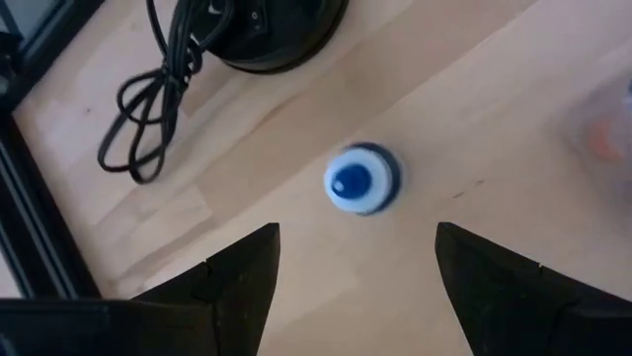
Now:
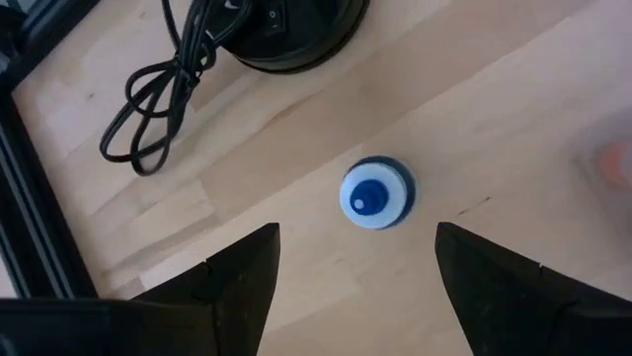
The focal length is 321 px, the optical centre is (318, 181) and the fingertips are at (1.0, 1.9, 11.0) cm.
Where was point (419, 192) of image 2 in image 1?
[407, 177]
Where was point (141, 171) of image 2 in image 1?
[140, 180]
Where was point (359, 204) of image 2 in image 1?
[339, 187]
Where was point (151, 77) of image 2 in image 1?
[141, 86]
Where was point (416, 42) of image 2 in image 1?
[397, 33]
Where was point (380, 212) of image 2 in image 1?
[364, 195]
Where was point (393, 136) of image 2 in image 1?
[381, 126]
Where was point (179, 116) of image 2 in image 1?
[171, 123]
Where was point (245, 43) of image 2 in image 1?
[230, 46]
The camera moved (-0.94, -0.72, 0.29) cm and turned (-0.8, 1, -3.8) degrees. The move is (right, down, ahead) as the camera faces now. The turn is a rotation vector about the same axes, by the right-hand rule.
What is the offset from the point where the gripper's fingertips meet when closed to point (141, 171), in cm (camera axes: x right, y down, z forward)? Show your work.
Same point in image 1: (140, 180)
Lens distortion: small
With the camera's turn undone = (140, 180) rotated by (0.8, -1, 3.8) degrees = (133, 163)
Disparity in x = 133 - 141 = -8 px, too small to triangulate
Depth: about 28.1 cm
Right of the camera: about -15.7 cm
Down from the camera: about -0.9 cm
From the fingertips = (right, down, depth) - fingertips = (-15.7, -0.9, 28.1) - (1.0, 1.9, 11.0) = (-16.7, -2.8, 17.1) cm
Between the fingers? no
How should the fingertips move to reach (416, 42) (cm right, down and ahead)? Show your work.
Same point in image 1: (397, 33)
Lens distortion: small
With the camera's turn undone = (397, 33) rotated by (0.8, -1, 3.8) degrees = (401, 34)
Disparity in x = 401 - 416 = -15 px
Pixels from centre = 401 - 318 = 83 px
Depth = (focal length * move right - pixels from centre * move ahead) / disparity = (321 * (-0.94) - 83 * 0.29) / (-15) = (-301.74 - 24.07) / (-15) = -325.81 / (-15) = 21.7 cm
Right of the camera = (x - centre x) * depth / focal length = (416 - 318) * 21.7 / 321 = 6.6 cm
Down from the camera = (y - centre y) * depth / focal length = (42 - 181) * 21.7 / 321 = -9.4 cm
From the fingertips = (right, down, depth) - fingertips = (6.6, -9.4, 21.7) - (1.0, 1.9, 11.0) = (5.6, -11.3, 10.7) cm
Between the fingers? no
